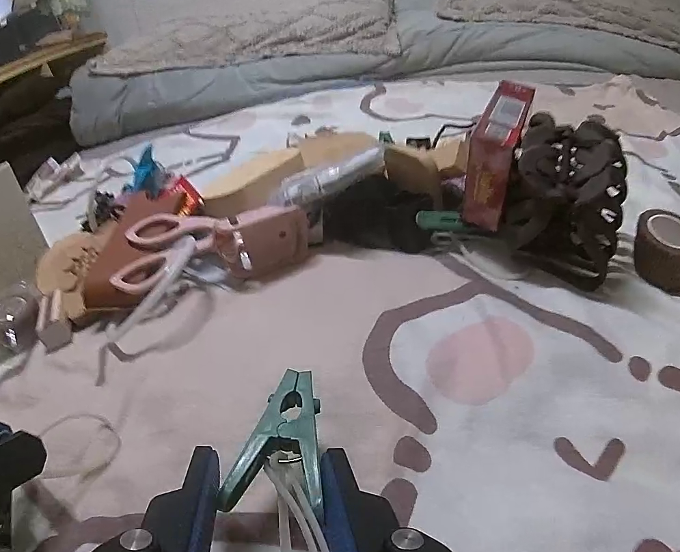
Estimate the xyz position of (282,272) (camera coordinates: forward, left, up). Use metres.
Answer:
(0.250, 0.034, 0.002)

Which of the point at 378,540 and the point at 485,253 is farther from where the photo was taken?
the point at 485,253

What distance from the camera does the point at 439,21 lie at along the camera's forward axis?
0.756 m

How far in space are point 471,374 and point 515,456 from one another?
0.039m

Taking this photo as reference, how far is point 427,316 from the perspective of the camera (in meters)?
0.191

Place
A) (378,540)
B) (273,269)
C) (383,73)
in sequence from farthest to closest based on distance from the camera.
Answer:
1. (383,73)
2. (273,269)
3. (378,540)

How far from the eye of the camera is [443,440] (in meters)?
0.137

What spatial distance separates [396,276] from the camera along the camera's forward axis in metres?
0.224

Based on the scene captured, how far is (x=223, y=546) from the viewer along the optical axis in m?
0.112

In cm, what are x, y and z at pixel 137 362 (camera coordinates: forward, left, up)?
(20.5, 10.9, -4.4)

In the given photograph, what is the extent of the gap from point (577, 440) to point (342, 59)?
0.808 metres

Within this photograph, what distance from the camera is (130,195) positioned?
320mm

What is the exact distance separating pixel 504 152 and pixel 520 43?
0.738 meters

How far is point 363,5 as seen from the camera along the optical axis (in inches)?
30.58

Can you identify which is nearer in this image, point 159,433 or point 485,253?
point 159,433

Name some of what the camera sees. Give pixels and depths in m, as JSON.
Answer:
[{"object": "bed", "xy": [609, 403], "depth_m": 0.134}]

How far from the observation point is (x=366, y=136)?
309 mm

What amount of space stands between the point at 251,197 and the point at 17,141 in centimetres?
74.3
